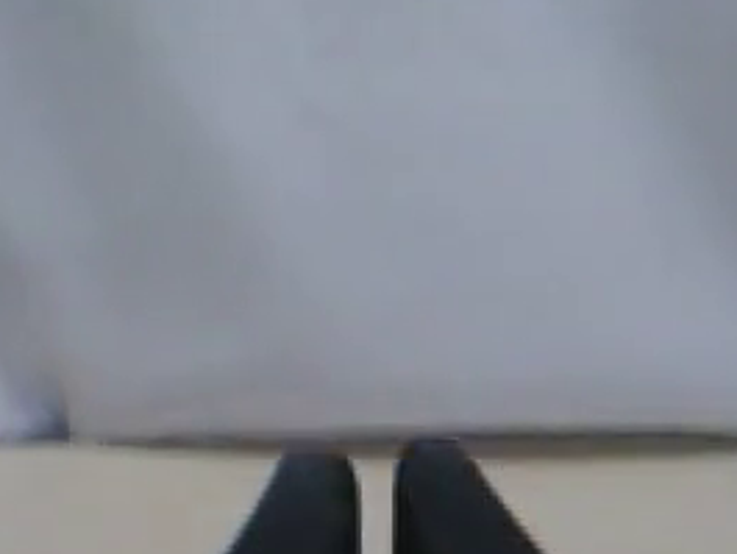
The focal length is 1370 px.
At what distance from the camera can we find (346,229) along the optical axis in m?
0.667

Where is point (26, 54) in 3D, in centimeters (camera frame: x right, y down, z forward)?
(-16.9, -11.0, 67.0)

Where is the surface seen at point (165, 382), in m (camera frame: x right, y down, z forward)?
(-0.105, 0.055, 0.710)

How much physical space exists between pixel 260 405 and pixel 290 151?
0.135 metres

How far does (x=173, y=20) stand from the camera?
65.2cm

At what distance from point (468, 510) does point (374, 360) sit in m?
0.583

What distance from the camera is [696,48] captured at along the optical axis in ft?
2.040

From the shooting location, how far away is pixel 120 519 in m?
0.695

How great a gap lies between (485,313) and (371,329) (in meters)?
0.057

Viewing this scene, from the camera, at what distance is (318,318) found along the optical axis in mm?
683

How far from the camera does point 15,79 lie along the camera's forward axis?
0.675 metres

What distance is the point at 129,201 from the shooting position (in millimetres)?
682

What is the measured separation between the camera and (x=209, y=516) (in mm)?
692

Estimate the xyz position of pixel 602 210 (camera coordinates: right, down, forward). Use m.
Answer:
(0.110, -0.032, 0.648)

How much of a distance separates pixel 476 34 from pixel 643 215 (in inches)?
4.56

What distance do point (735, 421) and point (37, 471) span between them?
0.369 metres

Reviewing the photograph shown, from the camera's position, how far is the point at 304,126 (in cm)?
65.6

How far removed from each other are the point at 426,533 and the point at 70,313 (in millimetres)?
629
